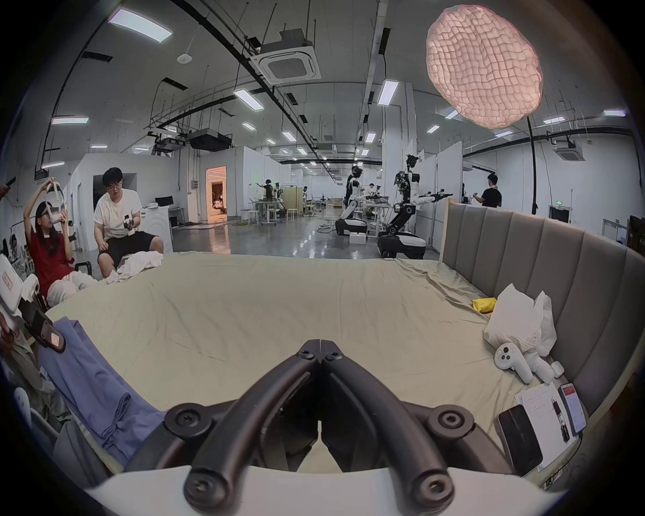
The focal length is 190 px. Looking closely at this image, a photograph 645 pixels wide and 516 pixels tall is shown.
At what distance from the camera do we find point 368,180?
6343 millimetres

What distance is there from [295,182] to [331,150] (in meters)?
1.818

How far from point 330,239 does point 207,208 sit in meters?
5.383

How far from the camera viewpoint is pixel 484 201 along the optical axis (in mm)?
2788

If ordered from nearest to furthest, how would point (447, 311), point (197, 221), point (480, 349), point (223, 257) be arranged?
point (480, 349)
point (447, 311)
point (223, 257)
point (197, 221)

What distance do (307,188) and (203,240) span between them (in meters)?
3.991

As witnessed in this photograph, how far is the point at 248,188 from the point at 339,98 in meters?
4.487

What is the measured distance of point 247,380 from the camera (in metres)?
0.304

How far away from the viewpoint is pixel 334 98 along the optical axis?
486.8cm

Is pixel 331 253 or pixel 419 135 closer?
pixel 331 253

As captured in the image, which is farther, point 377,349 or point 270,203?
point 270,203

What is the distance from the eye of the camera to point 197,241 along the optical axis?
3839mm

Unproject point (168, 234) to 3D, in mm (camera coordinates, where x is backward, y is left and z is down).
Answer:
(-2144, 2221, -341)

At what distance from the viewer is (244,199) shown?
6.204 meters

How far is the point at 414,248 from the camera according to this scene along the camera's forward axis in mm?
2371

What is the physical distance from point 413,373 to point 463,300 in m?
0.411

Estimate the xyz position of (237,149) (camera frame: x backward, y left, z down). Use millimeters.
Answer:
(-5798, 3103, -3971)

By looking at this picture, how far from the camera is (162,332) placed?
37.8 cm

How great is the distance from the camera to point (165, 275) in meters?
0.720

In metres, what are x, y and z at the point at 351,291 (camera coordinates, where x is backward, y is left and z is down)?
(-0.677, -0.104, 0.118)

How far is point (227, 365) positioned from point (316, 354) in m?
0.365

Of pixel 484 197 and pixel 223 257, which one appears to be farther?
pixel 484 197

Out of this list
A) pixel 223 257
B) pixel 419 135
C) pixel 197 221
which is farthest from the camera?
pixel 197 221
